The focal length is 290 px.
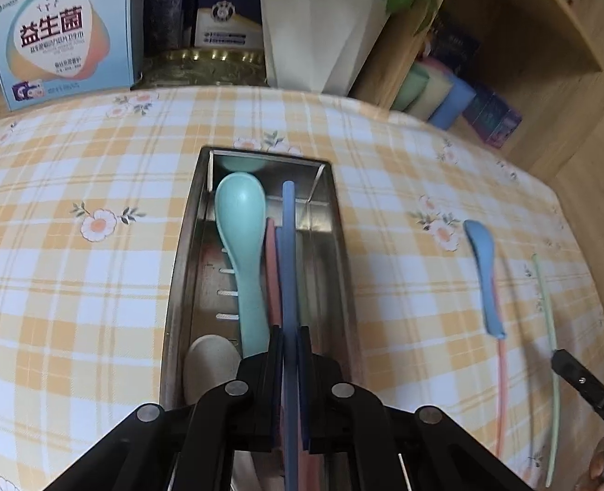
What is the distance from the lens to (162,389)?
0.104m

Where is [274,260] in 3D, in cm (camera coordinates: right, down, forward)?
(-1.8, 1.0, 19.3)

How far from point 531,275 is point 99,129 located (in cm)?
54.7

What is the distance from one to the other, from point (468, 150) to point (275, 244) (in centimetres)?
40.7

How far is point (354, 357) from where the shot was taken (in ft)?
0.444

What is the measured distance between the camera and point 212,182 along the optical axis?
207mm

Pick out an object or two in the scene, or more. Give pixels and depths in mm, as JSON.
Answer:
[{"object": "blue chopstick", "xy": [288, 248], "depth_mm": 152}, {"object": "metal tray", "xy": [179, 276], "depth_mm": 134}, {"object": "teal spoon", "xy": [242, 239], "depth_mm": 187}, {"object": "beige spoon", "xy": [207, 365], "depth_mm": 131}, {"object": "white flowerpot", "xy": [318, 30], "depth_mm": 257}, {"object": "pink handle", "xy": [271, 272], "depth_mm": 188}]

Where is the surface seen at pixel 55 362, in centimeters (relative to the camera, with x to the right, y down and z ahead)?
(-15.3, 7.1, 11.7)

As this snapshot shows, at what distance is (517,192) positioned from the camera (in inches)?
16.09

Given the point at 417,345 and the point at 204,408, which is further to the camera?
the point at 417,345

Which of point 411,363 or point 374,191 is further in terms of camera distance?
point 374,191

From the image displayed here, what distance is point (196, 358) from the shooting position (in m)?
0.129

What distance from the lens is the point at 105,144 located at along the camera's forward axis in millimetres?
222

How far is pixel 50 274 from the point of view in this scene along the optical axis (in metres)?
0.145

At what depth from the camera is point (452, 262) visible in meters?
0.250

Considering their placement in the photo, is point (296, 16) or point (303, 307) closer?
point (303, 307)

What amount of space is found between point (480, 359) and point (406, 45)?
35.1cm

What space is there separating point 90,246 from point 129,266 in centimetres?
3.9
